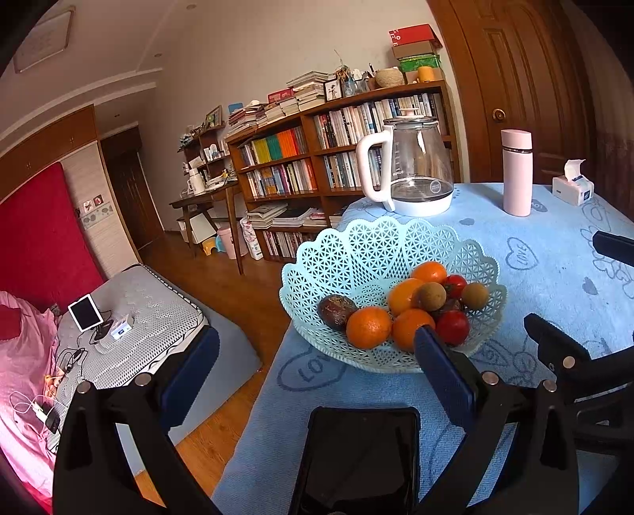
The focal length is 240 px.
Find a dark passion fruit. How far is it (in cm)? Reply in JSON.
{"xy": [336, 311], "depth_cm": 21.6}
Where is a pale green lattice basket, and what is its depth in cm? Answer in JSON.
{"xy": [373, 254], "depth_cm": 30.0}
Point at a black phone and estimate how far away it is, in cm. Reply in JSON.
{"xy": [359, 456], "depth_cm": 11.5}
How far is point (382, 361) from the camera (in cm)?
18.3
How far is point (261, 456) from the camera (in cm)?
13.7
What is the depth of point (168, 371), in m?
0.071
